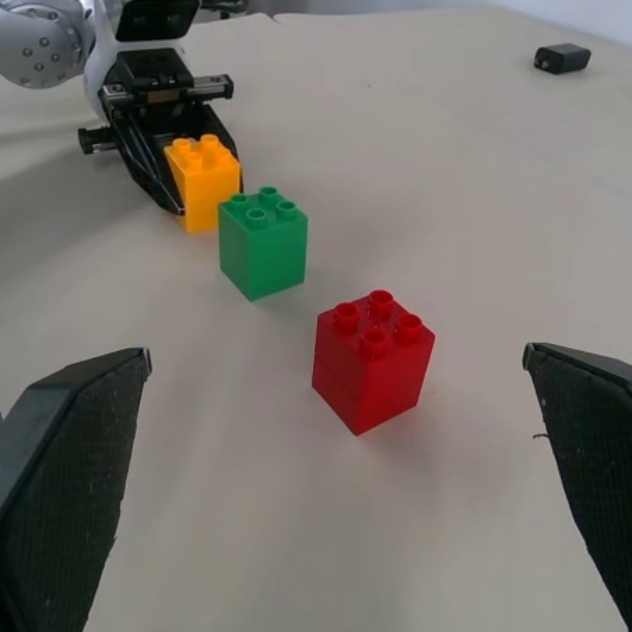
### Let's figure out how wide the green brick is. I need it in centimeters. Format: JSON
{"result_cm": 4.3}

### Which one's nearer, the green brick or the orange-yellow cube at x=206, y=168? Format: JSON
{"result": "green brick"}

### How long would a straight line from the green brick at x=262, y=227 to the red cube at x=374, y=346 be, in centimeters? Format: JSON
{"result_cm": 9.1}

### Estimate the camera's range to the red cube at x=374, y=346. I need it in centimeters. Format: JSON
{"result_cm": 18.7}

